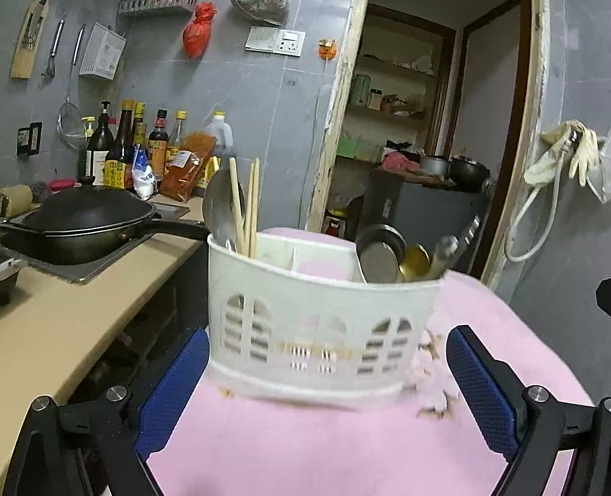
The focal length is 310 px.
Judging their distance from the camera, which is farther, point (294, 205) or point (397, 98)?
point (397, 98)

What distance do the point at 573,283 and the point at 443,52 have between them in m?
1.88

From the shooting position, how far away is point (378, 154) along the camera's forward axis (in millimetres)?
2055

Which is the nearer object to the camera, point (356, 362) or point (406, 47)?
point (356, 362)

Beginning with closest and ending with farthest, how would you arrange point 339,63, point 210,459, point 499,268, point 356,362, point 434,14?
point 210,459 < point 356,362 < point 339,63 < point 499,268 < point 434,14

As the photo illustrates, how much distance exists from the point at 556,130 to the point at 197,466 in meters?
1.21

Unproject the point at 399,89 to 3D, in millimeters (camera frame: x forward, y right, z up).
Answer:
(1991, 690, 1190)

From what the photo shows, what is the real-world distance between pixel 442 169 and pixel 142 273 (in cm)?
152.7

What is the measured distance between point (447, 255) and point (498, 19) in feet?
6.38

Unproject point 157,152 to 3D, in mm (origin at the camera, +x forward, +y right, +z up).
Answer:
(825, -455, 287)

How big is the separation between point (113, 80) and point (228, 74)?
40.0 cm

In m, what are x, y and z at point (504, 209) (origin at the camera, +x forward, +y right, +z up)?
(0.971, 0.746, 0.145)

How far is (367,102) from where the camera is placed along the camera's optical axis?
199.5cm

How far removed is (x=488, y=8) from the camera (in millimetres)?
1219

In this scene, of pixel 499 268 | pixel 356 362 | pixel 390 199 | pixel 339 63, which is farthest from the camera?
pixel 390 199

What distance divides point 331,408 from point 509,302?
113.2 cm

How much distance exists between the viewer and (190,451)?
171mm

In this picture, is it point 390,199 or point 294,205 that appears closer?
point 294,205

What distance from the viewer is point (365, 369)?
0.23 meters

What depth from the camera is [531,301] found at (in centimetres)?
89.6

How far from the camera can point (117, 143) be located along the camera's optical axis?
0.68 meters

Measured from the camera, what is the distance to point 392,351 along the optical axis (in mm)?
227

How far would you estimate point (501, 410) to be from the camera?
0.200 ft
